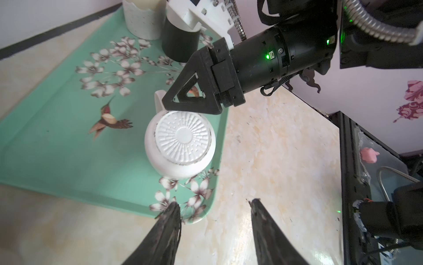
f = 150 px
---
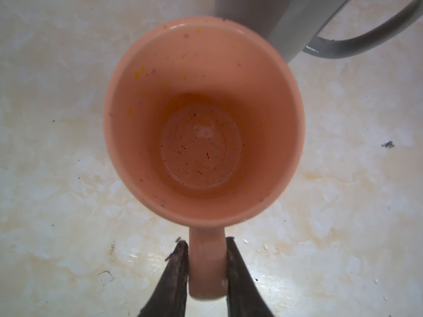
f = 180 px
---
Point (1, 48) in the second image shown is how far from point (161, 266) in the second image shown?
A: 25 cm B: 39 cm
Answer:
A: 25 cm
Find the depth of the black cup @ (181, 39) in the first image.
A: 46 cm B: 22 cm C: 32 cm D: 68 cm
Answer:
C: 32 cm
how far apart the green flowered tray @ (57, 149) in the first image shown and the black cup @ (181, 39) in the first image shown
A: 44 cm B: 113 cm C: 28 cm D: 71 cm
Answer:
C: 28 cm
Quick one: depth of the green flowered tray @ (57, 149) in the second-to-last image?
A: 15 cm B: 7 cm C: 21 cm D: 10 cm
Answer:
C: 21 cm
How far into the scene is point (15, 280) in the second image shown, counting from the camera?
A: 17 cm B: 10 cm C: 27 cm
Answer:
A: 17 cm
